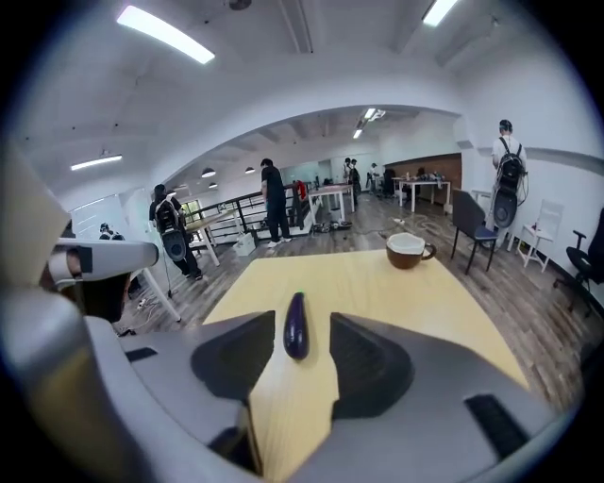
(1) Tell me which of the cup at (408,250) and the surface at (382,159) sits nearer to the lens.
Solution: cup at (408,250)
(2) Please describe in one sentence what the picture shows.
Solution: A gripper is positioned over a light-coloured table holding an eggplant and a cup, in a large white-walled room where several people are standing among other tables and chairs.
(3) Give the depth of the surface at (276,292) relative to the camera. (in feet)
Solution: 1.2
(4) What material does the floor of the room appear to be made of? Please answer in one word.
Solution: Wood
(5) Of the surface at (428,198) and the surface at (285,122), which one is farther from the camera?
Solution: surface at (428,198)
(6) please estimate depth for the table at (396,293)
(in feet)
Solution: 0.9
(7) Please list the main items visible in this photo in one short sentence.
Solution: An eggplant, a brown cup, tables, chairs, several people and a gripper are visible.
